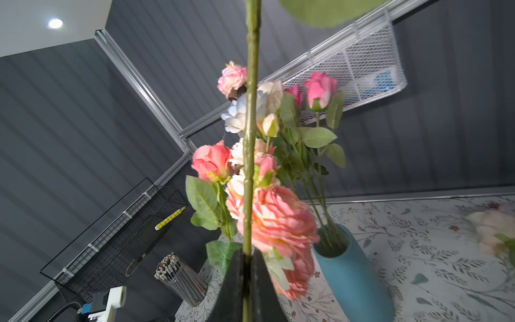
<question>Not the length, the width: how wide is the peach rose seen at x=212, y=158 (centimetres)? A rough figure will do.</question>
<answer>about 6 centimeters</answer>
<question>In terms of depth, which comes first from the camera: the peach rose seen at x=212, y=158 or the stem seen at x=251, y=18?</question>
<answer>the stem</answer>
